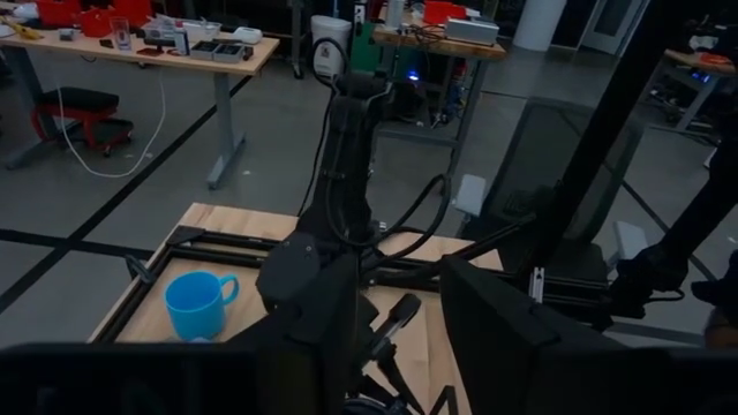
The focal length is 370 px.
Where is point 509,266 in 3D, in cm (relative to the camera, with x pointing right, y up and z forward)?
(32.5, -13.2, 88.2)

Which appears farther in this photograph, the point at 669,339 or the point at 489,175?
the point at 489,175

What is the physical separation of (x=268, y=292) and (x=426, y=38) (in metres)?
2.358

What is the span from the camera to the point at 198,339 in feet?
1.991

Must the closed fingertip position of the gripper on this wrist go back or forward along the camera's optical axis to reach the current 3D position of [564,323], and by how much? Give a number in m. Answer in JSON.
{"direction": "back", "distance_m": 0.044}

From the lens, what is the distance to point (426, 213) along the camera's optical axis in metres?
2.667

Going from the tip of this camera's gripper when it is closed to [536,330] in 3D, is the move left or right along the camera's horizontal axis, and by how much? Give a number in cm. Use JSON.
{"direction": "right", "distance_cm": 1.8}

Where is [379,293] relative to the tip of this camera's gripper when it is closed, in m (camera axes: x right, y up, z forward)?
(0.007, -0.153, 0.675)

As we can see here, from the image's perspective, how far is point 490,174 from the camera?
3192 mm

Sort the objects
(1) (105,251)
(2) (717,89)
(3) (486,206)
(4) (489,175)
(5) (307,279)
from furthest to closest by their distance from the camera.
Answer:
1. (2) (717,89)
2. (4) (489,175)
3. (1) (105,251)
4. (3) (486,206)
5. (5) (307,279)

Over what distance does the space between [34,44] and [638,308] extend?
9.725 feet

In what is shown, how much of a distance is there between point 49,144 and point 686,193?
5.327m

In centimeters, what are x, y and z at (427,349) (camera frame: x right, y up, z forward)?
(10.2, -25.6, 68.7)

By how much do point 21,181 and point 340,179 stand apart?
2.772 meters

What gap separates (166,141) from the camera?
9.469 feet

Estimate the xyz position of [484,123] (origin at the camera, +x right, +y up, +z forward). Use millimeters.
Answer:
(1253, 968, 4132)

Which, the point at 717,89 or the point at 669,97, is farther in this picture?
the point at 669,97

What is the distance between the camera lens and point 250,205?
7.968ft

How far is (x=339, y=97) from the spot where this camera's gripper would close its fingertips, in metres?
0.403

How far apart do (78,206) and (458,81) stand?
3.225 meters

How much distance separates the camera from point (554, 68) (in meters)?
5.714

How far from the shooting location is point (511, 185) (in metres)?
1.612

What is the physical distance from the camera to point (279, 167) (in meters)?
2.868

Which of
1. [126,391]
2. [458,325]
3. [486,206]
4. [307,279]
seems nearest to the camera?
[126,391]

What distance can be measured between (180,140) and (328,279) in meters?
3.277

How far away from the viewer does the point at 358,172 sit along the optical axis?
46.9 cm
